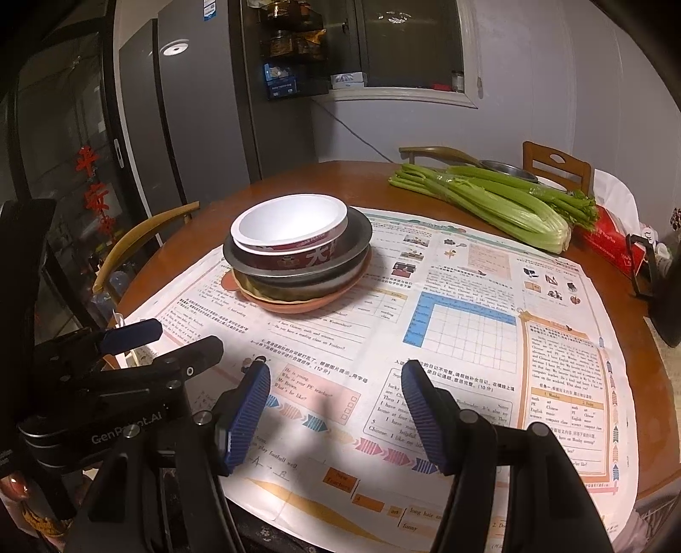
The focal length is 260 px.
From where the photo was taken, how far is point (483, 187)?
40.0 centimetres

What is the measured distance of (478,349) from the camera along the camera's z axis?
0.20 meters

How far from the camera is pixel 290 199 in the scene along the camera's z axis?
26.6 centimetres

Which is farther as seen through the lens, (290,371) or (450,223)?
(450,223)

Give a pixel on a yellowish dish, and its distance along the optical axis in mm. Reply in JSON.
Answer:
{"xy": [256, 294], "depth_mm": 232}

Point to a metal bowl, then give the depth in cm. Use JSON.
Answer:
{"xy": [358, 238], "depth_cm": 23.1}

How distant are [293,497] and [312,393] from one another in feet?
0.26

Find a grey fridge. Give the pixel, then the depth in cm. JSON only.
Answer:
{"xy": [192, 106], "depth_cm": 75.5}

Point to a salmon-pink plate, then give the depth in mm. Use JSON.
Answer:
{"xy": [336, 296], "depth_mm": 234}

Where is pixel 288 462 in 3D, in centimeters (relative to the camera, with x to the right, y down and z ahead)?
(-3.3, 11.0, 14.8)

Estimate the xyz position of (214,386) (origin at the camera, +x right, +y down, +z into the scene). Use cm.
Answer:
(-10.4, 7.5, 19.4)

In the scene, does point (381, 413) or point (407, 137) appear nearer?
point (381, 413)

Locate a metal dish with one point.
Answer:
(509, 170)

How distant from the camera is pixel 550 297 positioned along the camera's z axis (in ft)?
0.80

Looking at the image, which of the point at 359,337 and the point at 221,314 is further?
the point at 221,314

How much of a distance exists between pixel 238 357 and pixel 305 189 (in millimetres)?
461

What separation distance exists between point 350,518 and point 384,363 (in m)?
0.12

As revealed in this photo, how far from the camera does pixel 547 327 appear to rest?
210 mm

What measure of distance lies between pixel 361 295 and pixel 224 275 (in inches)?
7.06

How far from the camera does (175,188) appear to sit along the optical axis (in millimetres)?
1094

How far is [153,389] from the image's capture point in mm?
83

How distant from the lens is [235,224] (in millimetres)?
233
